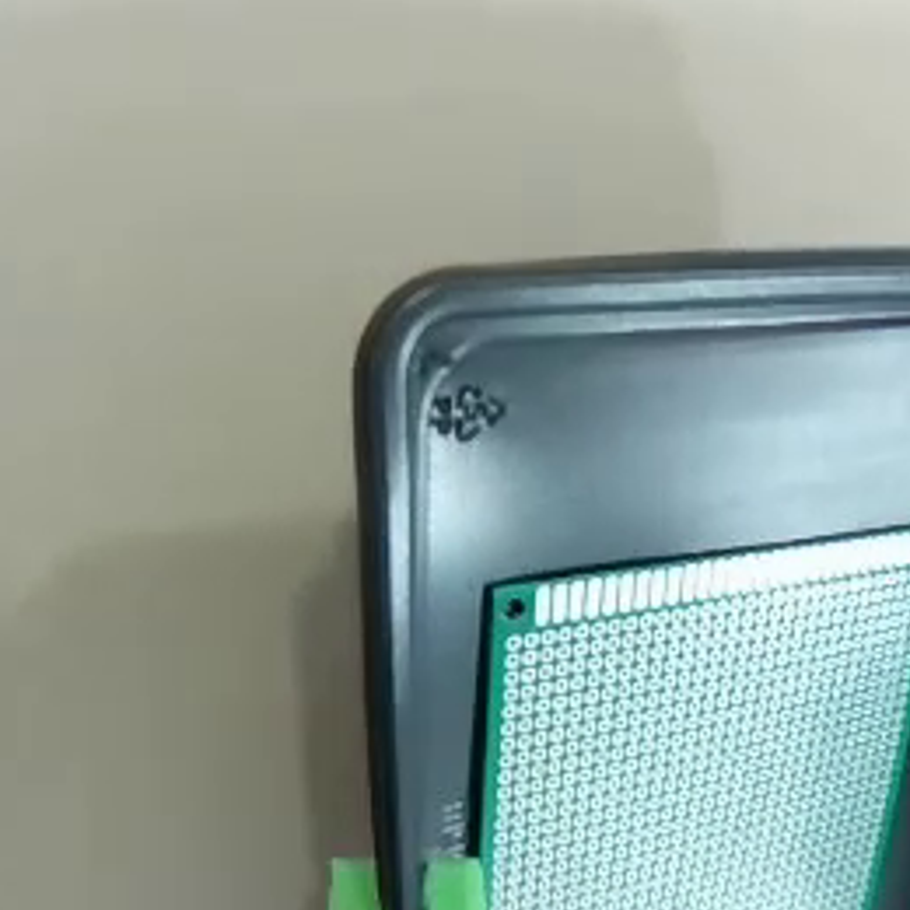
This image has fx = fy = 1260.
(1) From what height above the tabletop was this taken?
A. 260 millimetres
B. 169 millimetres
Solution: B.
